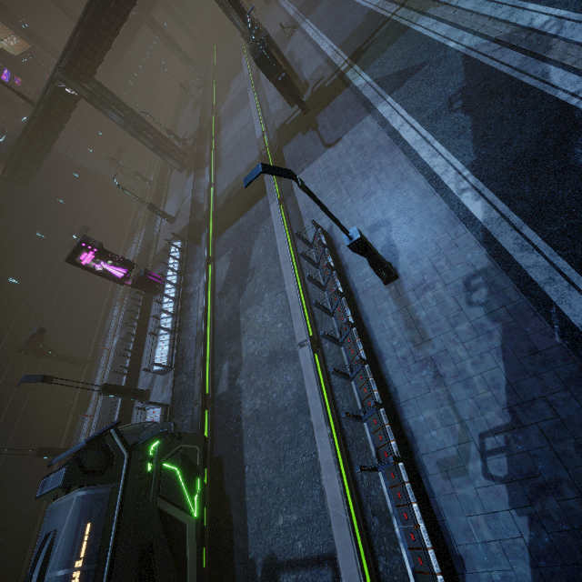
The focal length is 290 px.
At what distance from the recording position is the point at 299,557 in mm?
8859

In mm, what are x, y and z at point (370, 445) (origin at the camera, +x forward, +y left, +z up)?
(7816, -2137, -4140)

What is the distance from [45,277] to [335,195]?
28.9 m

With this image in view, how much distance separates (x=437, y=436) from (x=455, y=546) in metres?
2.05

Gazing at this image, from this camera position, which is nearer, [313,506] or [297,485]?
[313,506]

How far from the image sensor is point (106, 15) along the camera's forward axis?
21688 mm

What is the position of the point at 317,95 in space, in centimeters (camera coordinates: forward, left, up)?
(1861, -172, 1253)

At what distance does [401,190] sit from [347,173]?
3.34 m

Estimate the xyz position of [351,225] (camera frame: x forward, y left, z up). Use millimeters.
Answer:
(11789, -2450, 2671)

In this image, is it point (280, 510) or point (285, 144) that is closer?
point (280, 510)

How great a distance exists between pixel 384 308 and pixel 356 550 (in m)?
6.44

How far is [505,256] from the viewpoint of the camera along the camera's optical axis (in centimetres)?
763

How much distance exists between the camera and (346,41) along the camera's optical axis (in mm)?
19203

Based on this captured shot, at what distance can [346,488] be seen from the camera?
8.59 metres

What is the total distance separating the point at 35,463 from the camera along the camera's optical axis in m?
20.7

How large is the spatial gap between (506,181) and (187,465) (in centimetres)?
1445

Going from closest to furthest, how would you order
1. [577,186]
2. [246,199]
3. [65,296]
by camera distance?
[577,186] < [246,199] < [65,296]

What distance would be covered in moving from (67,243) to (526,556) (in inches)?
1545

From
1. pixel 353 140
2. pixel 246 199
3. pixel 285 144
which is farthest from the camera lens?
pixel 246 199

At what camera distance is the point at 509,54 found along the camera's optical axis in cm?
1025

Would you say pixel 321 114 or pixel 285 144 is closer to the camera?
pixel 321 114

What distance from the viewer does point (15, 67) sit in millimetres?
43281

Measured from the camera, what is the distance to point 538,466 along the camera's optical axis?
18.7ft
